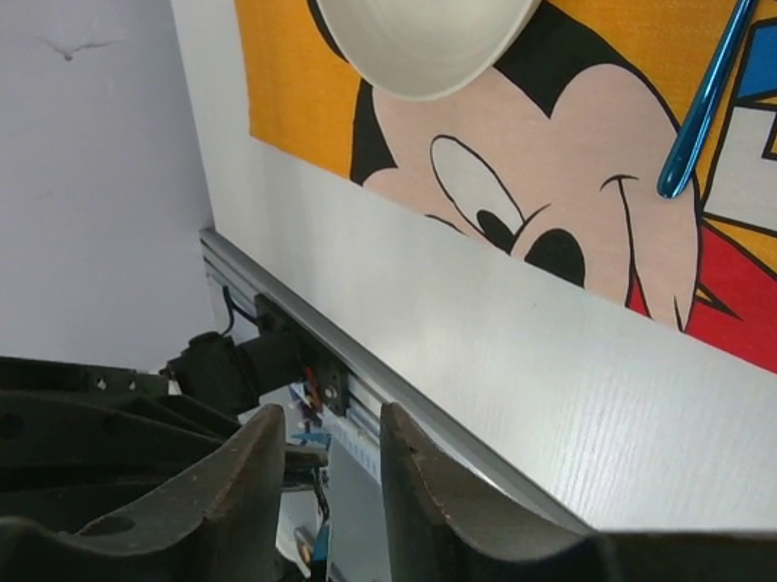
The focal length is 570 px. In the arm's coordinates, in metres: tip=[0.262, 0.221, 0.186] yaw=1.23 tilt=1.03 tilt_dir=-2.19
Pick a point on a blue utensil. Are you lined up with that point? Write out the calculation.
Blue utensil: pixel (692, 135)
Spot straight below the gripper: (700, 251)
Gap right in the image ≈ -0.018 m
Gap up in the image ≈ 0.041 m
Image right, in the arm's axes = (cos(yaw), sin(yaw)) = (cos(1.23), sin(1.23)) = (0.334, 0.942)
Image up, in the arm's axes = (-sin(yaw), cos(yaw)) = (-0.942, 0.334)
Move = gap right × image right + gap up × image up = -0.018 × (0.334, 0.942) + 0.041 × (-0.942, 0.334) = (-0.045, -0.003) m
Goal = tip + move = (0.262, 0.221) + (-0.045, -0.003) = (0.217, 0.218) m
Distance to move = √((-0.045)² + (-0.003)²) = 0.045 m
Lined up (within 0.02 m)? 0.045 ≥ 0.02, so no
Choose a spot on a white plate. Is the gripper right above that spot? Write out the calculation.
White plate: pixel (418, 37)
Spot straight below the gripper: (700, 251)
Gap right in the image ≈ -0.175 m
Gap up in the image ≈ 0.053 m
Image right, in the arm's axes = (cos(yaw), sin(yaw)) = (cos(1.23), sin(1.23)) = (0.334, 0.942)
Image up, in the arm's axes = (-sin(yaw), cos(yaw)) = (-0.942, 0.334)
Move = gap right × image right + gap up × image up = -0.175 × (0.334, 0.942) + 0.053 × (-0.942, 0.334) = (-0.108, -0.147) m
Goal = tip + move = (0.262, 0.221) + (-0.108, -0.147) = (0.154, 0.074) m
Distance to move = √((-0.108)² + (-0.147)²) = 0.182 m
Lined up (within 0.02 m)? 0.182 ≥ 0.02, so no
